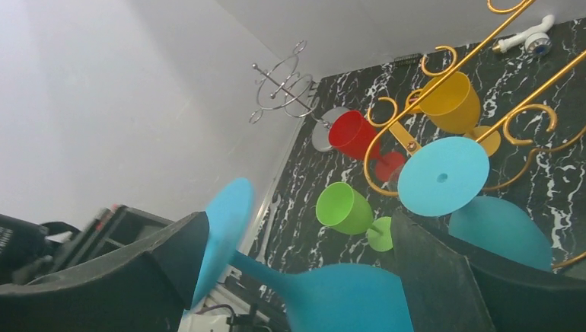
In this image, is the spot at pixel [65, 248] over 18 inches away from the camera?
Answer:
No
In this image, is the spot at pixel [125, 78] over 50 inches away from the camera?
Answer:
No
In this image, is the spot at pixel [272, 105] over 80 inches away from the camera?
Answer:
No
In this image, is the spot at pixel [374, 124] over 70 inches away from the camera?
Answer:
No
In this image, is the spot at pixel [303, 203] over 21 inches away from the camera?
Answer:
Yes
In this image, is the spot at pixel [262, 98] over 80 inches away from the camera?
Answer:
No
